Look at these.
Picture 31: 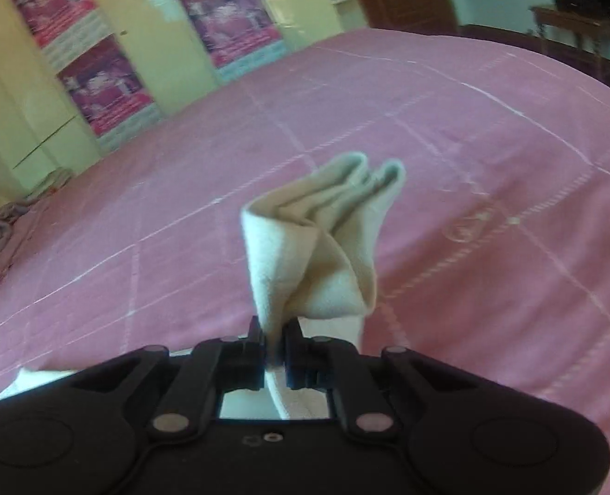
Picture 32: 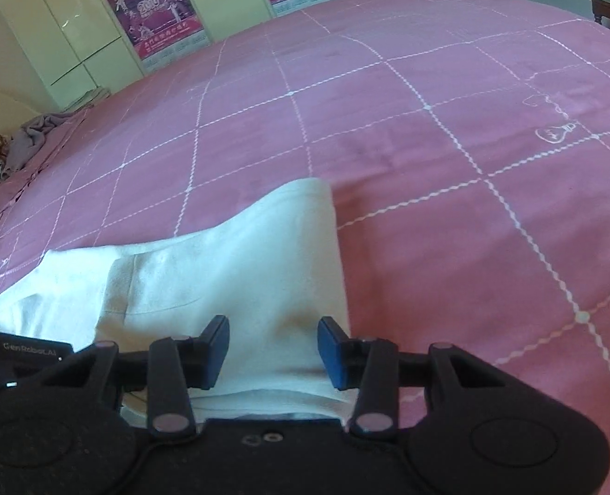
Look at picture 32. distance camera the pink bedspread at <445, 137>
31.8 cm
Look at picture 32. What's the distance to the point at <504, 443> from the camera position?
4.8 cm
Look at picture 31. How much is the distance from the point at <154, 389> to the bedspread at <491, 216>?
31.2 cm
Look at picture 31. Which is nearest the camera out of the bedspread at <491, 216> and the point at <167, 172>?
The bedspread at <491, 216>
